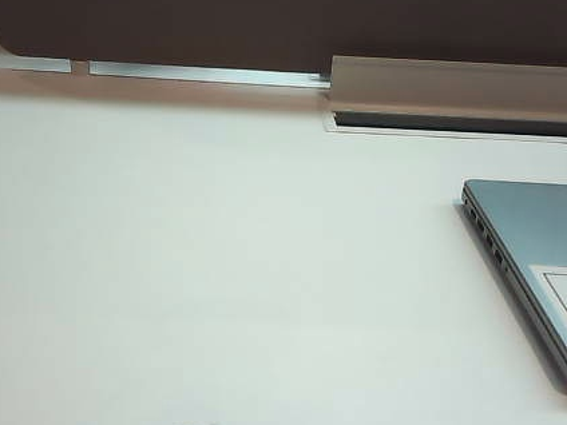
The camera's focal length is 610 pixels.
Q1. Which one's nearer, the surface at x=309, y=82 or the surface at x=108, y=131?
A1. the surface at x=108, y=131

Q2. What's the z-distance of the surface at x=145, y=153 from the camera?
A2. 57.3 centimeters

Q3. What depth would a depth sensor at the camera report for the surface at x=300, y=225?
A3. 47.5 centimeters

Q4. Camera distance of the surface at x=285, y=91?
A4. 77.1 centimeters

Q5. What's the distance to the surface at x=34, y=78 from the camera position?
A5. 74.7 centimeters

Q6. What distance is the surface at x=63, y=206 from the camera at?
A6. 47.3 centimeters

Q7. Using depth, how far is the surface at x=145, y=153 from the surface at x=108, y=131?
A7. 6.7 centimeters

